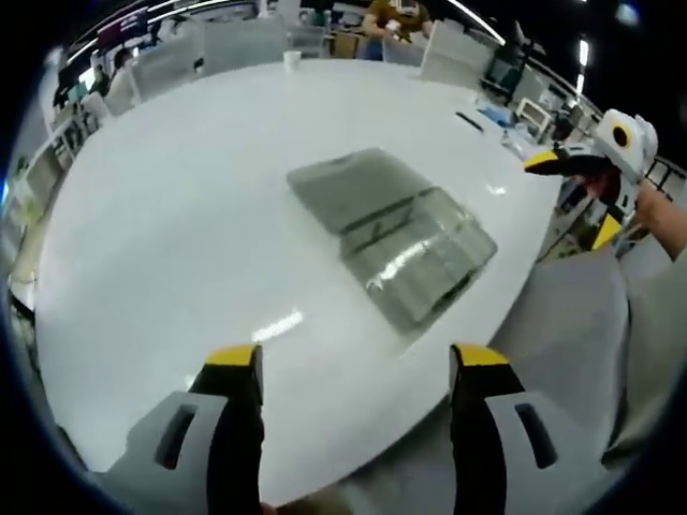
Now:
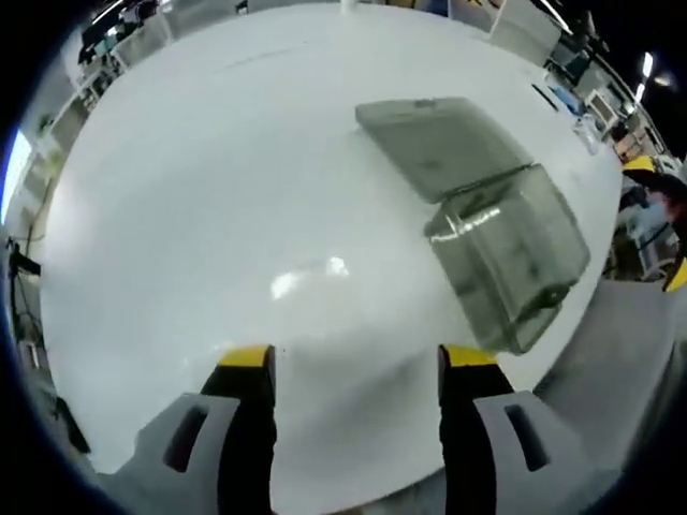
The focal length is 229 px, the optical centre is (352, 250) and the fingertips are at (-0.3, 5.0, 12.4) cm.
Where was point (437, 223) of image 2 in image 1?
[344, 251]
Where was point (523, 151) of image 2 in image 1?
[422, 180]
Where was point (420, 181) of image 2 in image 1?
[329, 223]
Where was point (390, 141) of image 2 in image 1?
[311, 195]
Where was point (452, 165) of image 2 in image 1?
[357, 205]
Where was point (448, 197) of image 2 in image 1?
[347, 231]
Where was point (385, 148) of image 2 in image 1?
[307, 202]
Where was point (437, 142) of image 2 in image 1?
[348, 190]
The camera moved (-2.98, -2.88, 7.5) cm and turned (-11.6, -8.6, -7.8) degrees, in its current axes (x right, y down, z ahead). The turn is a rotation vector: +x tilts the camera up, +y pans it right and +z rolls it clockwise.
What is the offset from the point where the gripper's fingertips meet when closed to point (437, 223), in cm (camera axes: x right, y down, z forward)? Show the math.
Same point in image 1: (344, 251)
Lens distortion: too large to triangulate
Depth ≈ 15.5 cm
Right of the camera ≈ 6.0 cm
Down from the camera ≈ -1.9 cm
From the fingertips = (right, down, depth) - fingertips = (6.0, -1.9, 15.5) - (-0.3, 5.0, 12.4) = (6.3, -6.9, 3.1) cm
Between the fingers? no
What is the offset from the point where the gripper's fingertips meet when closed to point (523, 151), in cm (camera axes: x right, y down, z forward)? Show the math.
Same point in image 1: (422, 180)
Lens distortion: too large to triangulate
Depth ≈ 18.3 cm
Right of the camera ≈ 18.9 cm
Down from the camera ≈ -11.0 cm
From the fingertips = (right, down, depth) - fingertips = (18.9, -11.0, 18.3) - (-0.3, 5.0, 12.4) = (19.2, -16.0, 5.9) cm
Between the fingers? no
